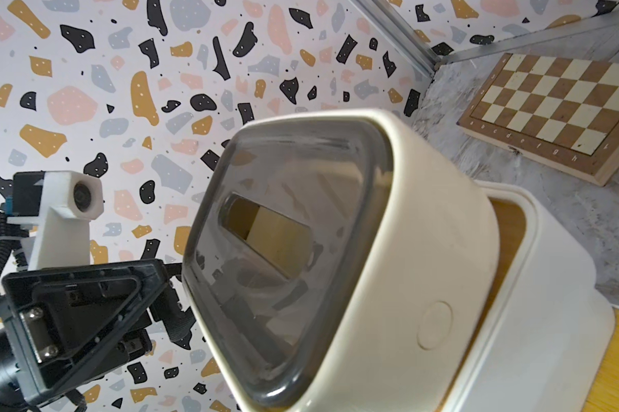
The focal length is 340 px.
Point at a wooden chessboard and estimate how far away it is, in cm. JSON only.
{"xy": [563, 110], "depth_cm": 43.1}
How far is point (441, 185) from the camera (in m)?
0.11
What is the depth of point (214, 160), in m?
0.63
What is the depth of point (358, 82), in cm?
71.0
